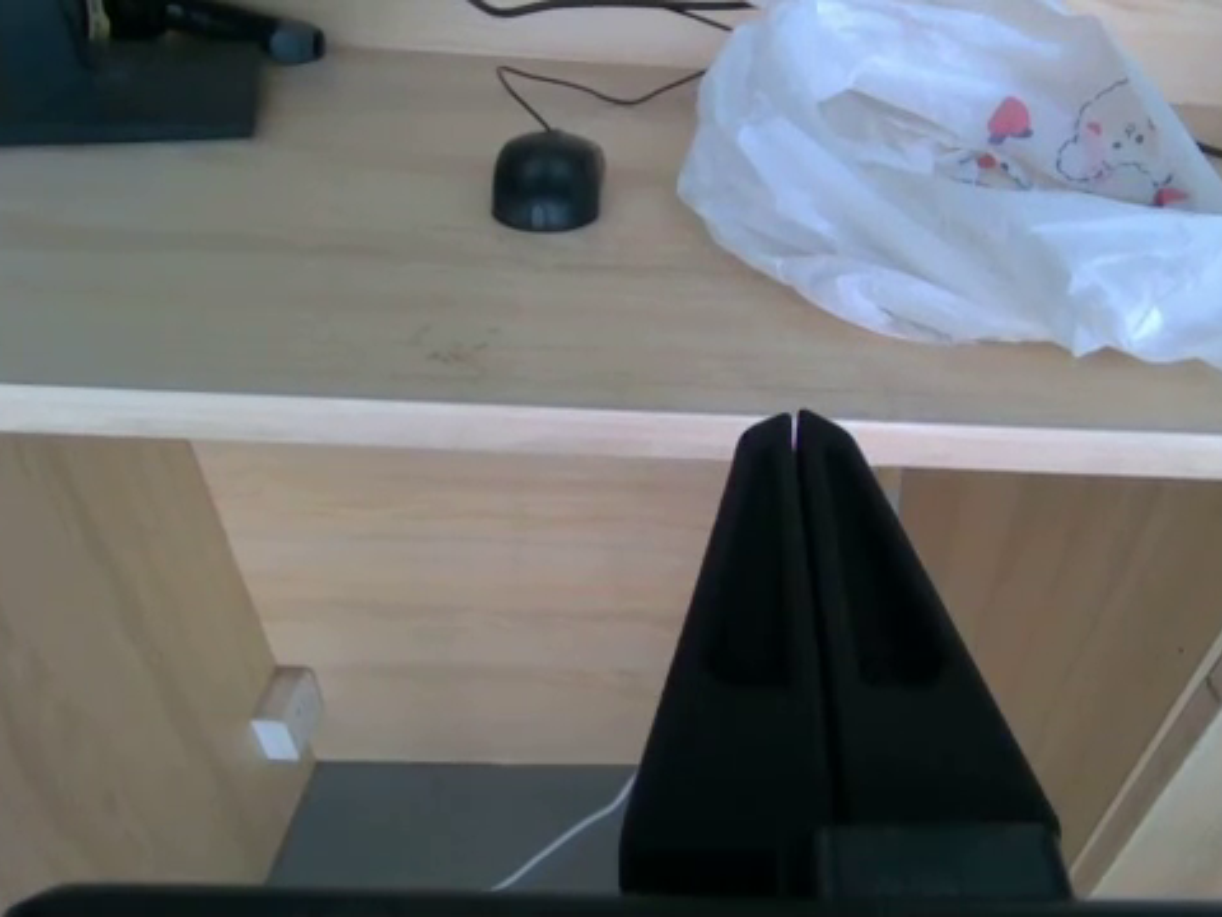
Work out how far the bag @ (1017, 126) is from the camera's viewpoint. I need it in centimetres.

That's 48cm.

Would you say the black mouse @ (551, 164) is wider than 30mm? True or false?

true

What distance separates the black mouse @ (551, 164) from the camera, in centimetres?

38cm from the camera.

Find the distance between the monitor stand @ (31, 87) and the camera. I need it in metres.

Roughly 0.46m.

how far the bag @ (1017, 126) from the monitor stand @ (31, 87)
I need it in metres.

About 0.55m.

